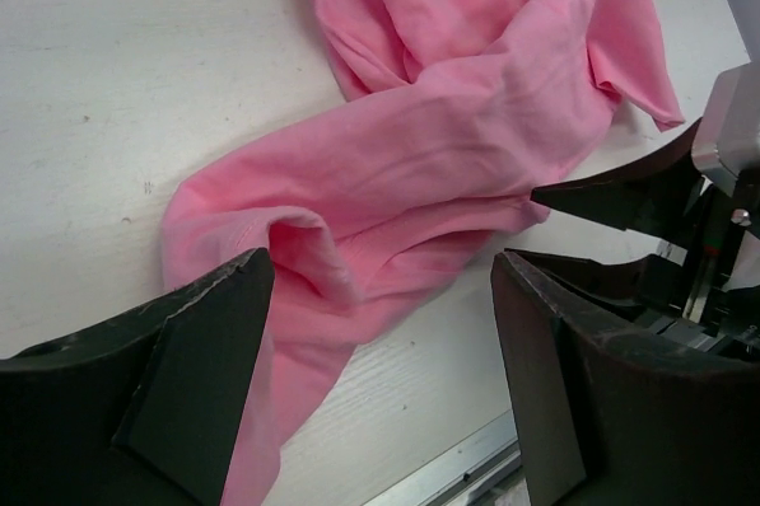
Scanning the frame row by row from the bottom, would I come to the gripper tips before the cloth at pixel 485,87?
Yes.
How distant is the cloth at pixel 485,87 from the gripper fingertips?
5.7 in in a straight line.
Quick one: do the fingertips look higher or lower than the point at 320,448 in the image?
The fingertips are higher in the image.
